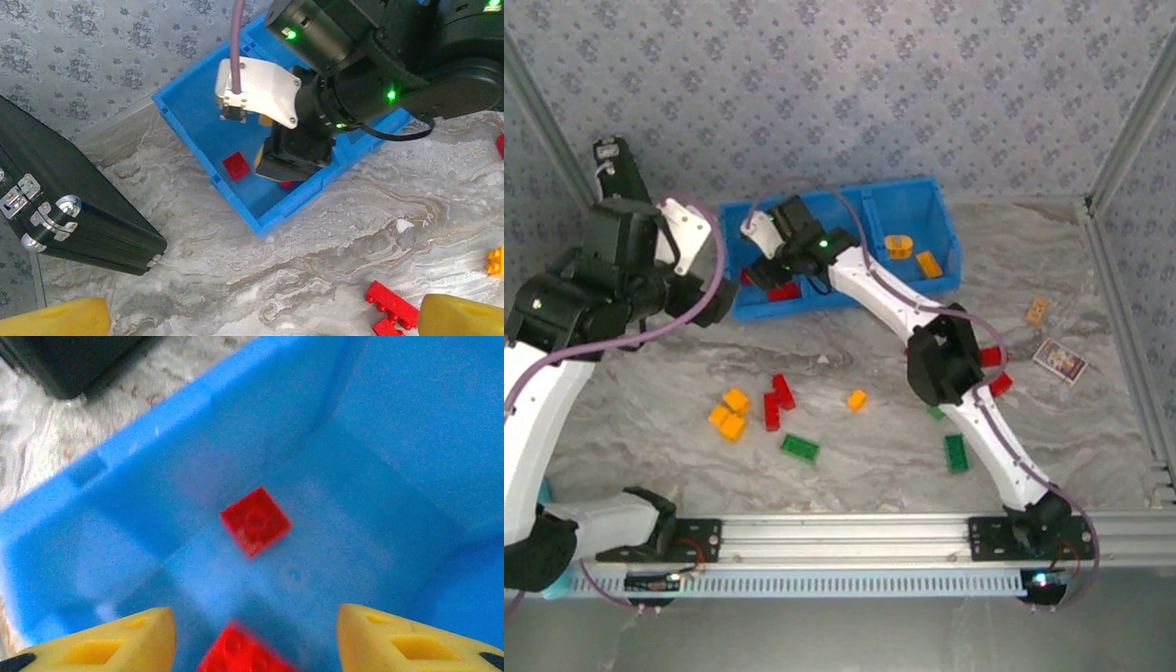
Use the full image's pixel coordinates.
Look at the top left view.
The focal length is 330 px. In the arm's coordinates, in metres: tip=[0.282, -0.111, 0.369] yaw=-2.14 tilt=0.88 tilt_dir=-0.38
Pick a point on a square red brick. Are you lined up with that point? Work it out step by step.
Square red brick: at (236, 167)
Where the gripper would land, going straight down: (324, 330)
Offset right in the picture ≈ -0.110 m
Offset up in the picture ≈ 0.226 m
Picture right, in the arm's axes = (cos(yaw), sin(yaw)) = (cos(-2.14), sin(-2.14)) = (-0.539, -0.842)
Picture up, in the arm's axes = (-sin(yaw), cos(yaw)) = (0.842, -0.539)
Move = offset right * picture right + offset up * picture up = -0.110 * (-0.539, -0.842) + 0.226 * (0.842, -0.539) = (0.250, -0.029) m
New position = tip + move = (0.282, -0.111) + (0.250, -0.029) = (0.532, -0.140) m
Length of the move = sqrt(0.250^2 + (-0.029)^2) = 0.252 m
Lined up (within 0.02 m)? 0.252 >= 0.02, so no
